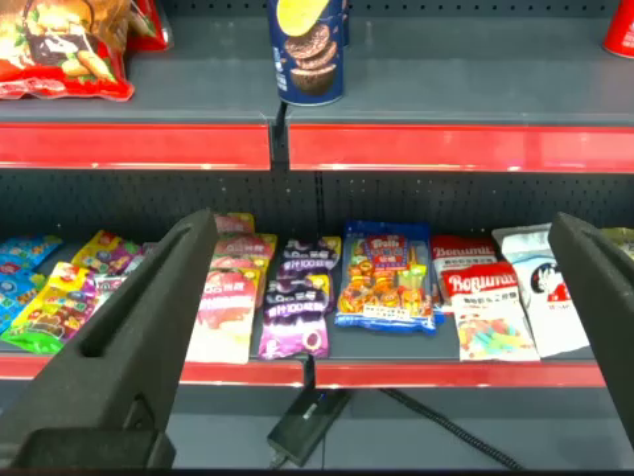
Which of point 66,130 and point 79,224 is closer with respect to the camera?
point 66,130

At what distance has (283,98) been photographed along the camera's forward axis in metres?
0.413

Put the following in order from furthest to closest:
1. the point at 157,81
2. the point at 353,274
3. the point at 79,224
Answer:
the point at 79,224, the point at 353,274, the point at 157,81

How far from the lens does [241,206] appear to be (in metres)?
0.846

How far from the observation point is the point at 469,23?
56.3 cm

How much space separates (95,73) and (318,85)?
21.8cm

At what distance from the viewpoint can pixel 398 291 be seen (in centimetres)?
70.8

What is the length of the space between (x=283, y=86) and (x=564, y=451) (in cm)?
98.0

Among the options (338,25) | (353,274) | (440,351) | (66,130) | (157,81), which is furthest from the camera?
(353,274)

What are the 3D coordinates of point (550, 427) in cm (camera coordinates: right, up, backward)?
(53.3, -43.4, -93.8)

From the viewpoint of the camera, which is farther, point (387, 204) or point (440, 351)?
point (387, 204)

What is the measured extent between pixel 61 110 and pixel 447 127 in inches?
14.00

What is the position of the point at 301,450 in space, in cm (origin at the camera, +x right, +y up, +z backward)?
(-3.1, -44.7, -90.8)

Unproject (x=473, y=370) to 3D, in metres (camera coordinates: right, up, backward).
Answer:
(0.243, -0.206, -0.649)

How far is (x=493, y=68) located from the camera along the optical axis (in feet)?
1.491

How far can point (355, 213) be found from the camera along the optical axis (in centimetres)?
82.6

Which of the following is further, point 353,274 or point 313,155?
point 353,274

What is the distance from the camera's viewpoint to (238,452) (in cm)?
92.1

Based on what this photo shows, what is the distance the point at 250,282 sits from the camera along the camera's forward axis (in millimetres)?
737

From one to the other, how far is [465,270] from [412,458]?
46.8 centimetres

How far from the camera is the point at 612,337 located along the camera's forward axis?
96 mm

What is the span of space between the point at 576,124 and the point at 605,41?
214 mm

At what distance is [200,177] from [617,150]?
65.9cm
